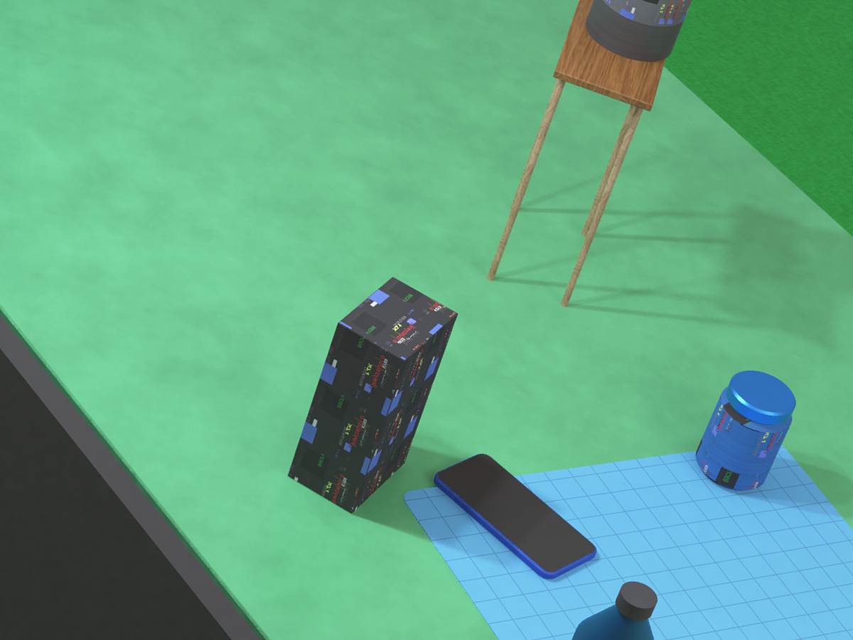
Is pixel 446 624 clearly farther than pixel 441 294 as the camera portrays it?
No

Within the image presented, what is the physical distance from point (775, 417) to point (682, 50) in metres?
2.08

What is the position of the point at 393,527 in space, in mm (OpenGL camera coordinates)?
(-29, -179, -2439)

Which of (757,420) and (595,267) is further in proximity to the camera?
(595,267)

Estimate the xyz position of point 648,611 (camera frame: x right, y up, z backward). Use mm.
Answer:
(170, -223, -2160)

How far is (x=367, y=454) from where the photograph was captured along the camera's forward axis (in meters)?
2.40

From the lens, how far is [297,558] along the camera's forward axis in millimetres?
2371

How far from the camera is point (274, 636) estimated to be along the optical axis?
2.29 metres

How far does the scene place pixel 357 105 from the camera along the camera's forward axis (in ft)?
9.75

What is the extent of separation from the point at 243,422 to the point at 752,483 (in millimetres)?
481

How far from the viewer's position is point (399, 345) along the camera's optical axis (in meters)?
2.35

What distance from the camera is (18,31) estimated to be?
290.2 centimetres

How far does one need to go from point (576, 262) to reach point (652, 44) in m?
0.27

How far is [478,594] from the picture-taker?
2.40 meters

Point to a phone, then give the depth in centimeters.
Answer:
(515, 515), 248.4 centimeters

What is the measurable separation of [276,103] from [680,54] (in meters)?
1.74

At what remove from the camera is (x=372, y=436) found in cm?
239.0

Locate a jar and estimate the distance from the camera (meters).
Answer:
(746,430), 2.572 meters

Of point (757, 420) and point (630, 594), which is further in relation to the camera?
point (757, 420)
